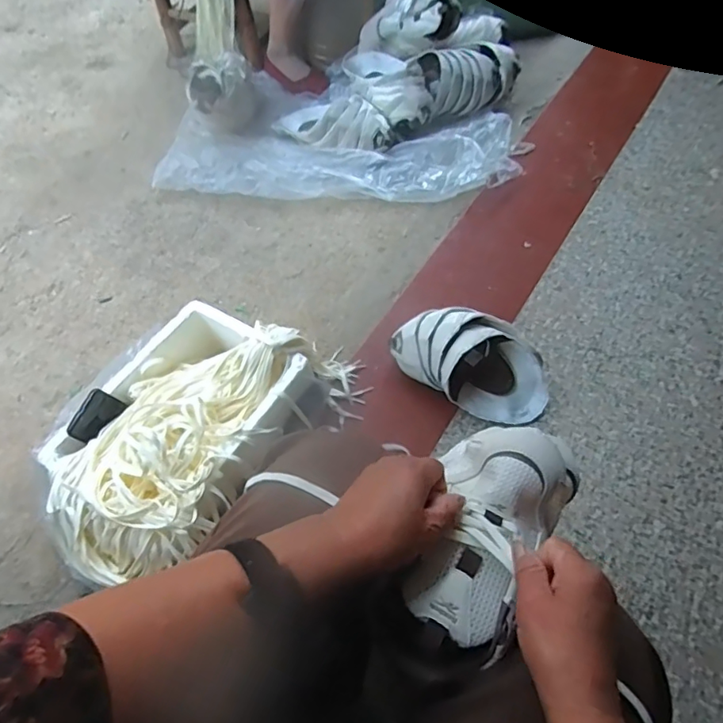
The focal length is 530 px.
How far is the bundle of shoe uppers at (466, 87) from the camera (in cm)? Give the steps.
Endpoints: (426, 88), (519, 65)
Actual size ≈ 24.0 cm
Apparent size = √((519 − 426)² + (88 − 65)²) = 96 px
Distance = focal length × actual size ÷ apparent size = 530 × 24.0 ÷ 96 = 132.5 cm
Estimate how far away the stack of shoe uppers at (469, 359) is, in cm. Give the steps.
Endpoints: (409, 319), (547, 405)
Actual size ≈ 28.4 cm
Apparent size = √((547 − 409)² + (405 − 319)²) = 163 px
Distance = focal length × actual size ÷ apparent size = 530 × 28.4 ÷ 163 = 92.3 cm
